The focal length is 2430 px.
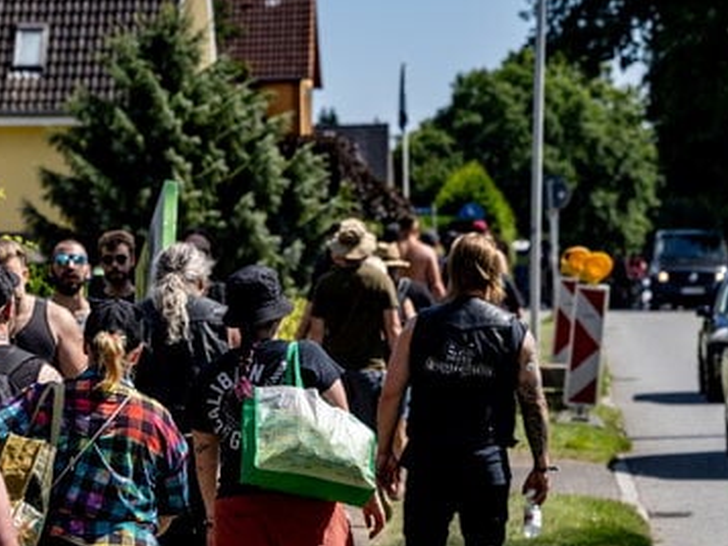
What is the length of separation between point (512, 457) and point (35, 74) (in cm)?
2818

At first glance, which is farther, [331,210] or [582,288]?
[331,210]

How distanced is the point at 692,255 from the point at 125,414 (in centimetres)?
6338

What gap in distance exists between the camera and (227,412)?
767 cm

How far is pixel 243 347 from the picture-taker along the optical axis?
7656 mm

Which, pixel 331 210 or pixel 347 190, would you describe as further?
pixel 347 190

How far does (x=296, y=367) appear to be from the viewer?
7.50 metres

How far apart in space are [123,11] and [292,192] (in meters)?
14.6

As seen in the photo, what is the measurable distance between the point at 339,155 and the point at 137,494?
39.6 metres

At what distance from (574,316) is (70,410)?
14851 mm

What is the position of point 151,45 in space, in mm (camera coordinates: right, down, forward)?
(-2688, -2888, 31143)

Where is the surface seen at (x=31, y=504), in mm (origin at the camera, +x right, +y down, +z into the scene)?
(-876, 611, 6477)

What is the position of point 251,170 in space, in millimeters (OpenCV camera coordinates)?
(-1426, -1312, 31160)

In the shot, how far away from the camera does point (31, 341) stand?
9247 mm

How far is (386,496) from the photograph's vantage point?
9511 mm

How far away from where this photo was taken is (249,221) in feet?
100

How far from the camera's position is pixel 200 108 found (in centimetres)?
3091

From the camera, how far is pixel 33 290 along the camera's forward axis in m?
16.3

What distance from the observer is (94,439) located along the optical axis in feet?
21.9

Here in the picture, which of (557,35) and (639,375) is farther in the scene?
(557,35)

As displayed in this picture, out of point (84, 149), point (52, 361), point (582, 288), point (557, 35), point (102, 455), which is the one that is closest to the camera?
point (102, 455)

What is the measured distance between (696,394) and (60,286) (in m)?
19.7

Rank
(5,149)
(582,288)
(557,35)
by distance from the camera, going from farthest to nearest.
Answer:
(557,35) → (5,149) → (582,288)
